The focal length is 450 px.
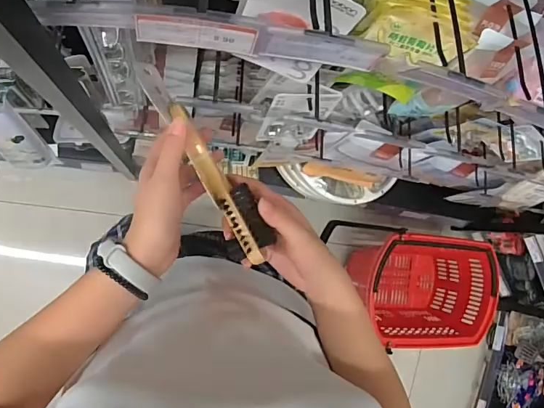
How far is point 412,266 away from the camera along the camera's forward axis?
1.685m

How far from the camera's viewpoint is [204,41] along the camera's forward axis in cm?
33.7

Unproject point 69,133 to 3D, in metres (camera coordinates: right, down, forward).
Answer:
(-0.589, -0.218, 1.216)

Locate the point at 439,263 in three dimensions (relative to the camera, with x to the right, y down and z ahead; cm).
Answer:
(65.6, 21.3, 163.6)

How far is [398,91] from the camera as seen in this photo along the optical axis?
55.3 cm

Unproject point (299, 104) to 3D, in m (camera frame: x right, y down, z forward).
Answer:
(0.043, -0.147, 0.652)

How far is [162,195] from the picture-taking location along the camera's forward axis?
1.151ft

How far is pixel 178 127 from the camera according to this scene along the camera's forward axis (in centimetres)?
36.4

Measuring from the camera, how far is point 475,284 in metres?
1.429

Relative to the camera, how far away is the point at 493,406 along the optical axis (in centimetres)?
164.3

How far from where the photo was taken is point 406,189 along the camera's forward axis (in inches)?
55.12

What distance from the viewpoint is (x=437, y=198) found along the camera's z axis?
1450 mm
